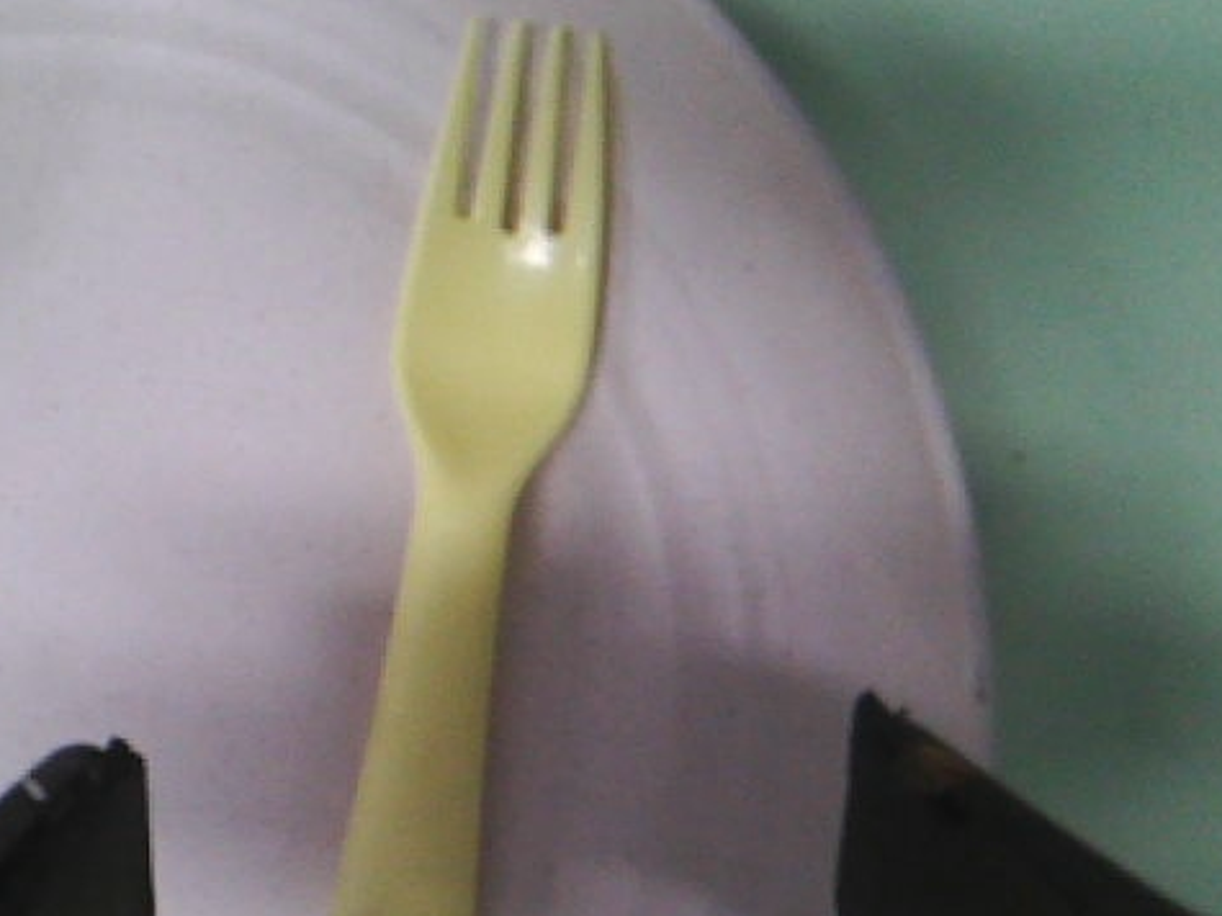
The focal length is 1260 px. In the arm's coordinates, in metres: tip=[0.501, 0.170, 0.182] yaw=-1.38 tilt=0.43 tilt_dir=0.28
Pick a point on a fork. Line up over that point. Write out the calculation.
Fork: at (466, 593)
Going straight down, the gripper lands at: (508, 748)
Offset right in the picture ≈ -0.004 m
Offset up in the picture ≈ 0.020 m
Picture right, in the arm's axes = (cos(yaw), sin(yaw)) = (cos(-1.38), sin(-1.38)) = (0.190, -0.982)
Picture up, in the arm's axes = (-sin(yaw), cos(yaw)) = (0.982, 0.190)
Move = offset right × picture right + offset up × picture up = -0.004 × (0.190, -0.982) + 0.020 × (0.982, 0.190) = (0.019, 0.008) m
Target = tip + move = (0.501, 0.170) + (0.019, 0.008) = (0.520, 0.178) m
Length of the move = √(0.019² + 0.008²) = 0.021 m
Lined up already (within 0.02 m)? 0.021 ≥ 0.02, so no
